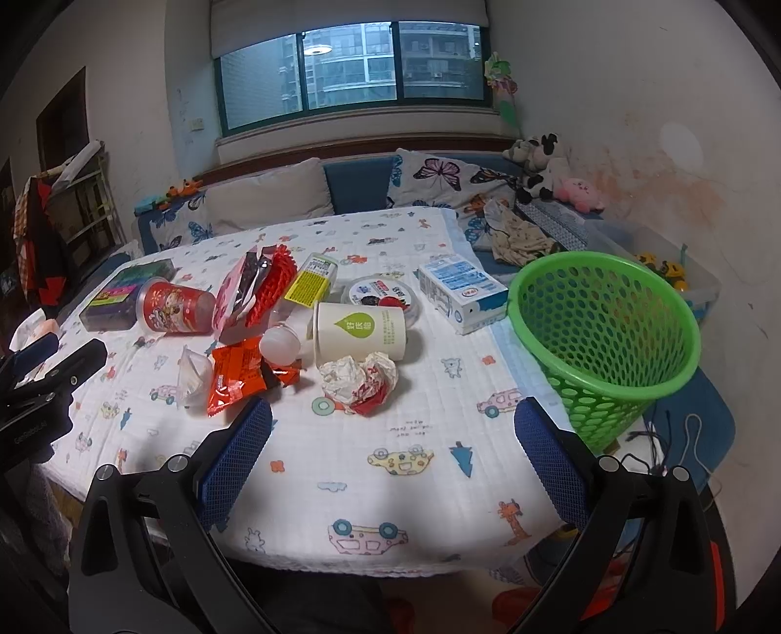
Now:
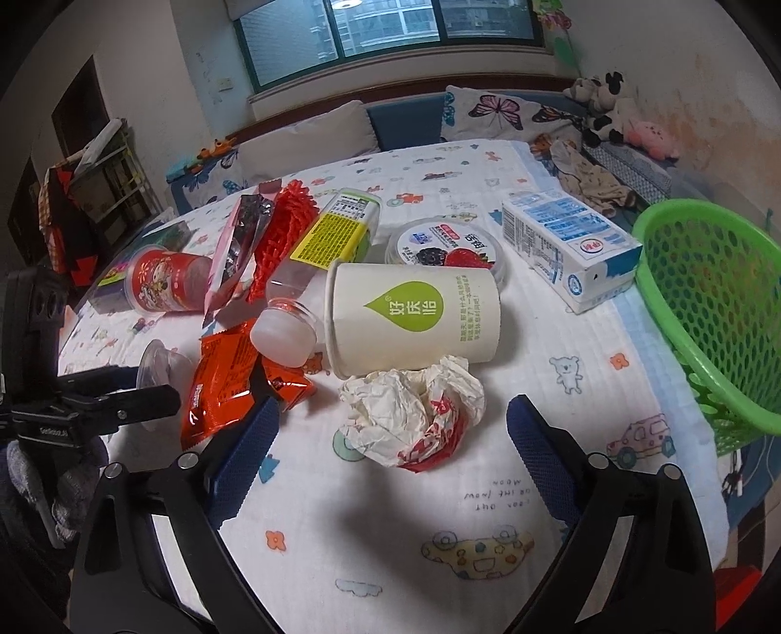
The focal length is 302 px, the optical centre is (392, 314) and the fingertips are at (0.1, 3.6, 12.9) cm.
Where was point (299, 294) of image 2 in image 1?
[285, 321]
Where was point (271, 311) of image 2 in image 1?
[274, 329]
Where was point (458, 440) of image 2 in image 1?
[384, 396]
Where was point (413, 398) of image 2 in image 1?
[359, 367]
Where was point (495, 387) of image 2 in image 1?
[406, 375]
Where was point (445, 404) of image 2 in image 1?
[375, 369]
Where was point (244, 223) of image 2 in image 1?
[247, 272]
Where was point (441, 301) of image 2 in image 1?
[373, 323]
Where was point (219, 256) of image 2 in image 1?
[230, 293]
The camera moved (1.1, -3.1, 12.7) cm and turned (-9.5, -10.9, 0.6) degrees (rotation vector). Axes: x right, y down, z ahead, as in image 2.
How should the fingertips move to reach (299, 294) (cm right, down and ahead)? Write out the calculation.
In image 1: (285, 321)
Lens distortion: too large to triangulate
Depth by eye ≈ 18.1 cm
Right of the camera ≈ -5.8 cm
Down from the camera ≈ -1.3 cm
From the fingertips = (right, down, depth) - fingertips = (-5.8, -1.3, 18.1) - (0.1, 3.6, 12.9) = (-5.9, -4.9, 5.2) cm
Between the fingers? no
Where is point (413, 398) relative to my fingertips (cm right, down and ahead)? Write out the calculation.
In image 1: (359, 367)
Lens distortion: small
With the camera's turn undone = (359, 367) rotated by (9.5, 10.9, -0.6) degrees = (417, 316)
Disparity in y = 316 - 398 = -82 px
Pixels from centre = 316 - 314 = 2 px
Depth = (focal length · move down - pixels from centre · move ahead) / disparity = (302 · (-3.1) - 2 · 12.7) / (-82) = (-936.2 - 25.4) / (-82) = -961.6 / (-82) = 11.7 cm
Right of the camera = (x - centre x) · depth / focal length = (413 - 392) · 11.7 / 302 = 0.8 cm
Down from the camera = (y - centre y) · depth / focal length = (398 - 314) · 11.7 / 302 = 3.3 cm
From the fingertips = (right, down, depth) - fingertips = (0.8, 3.3, 11.7) - (0.1, 3.6, 12.9) = (0.7, -0.3, -1.2) cm
Between the fingers? yes
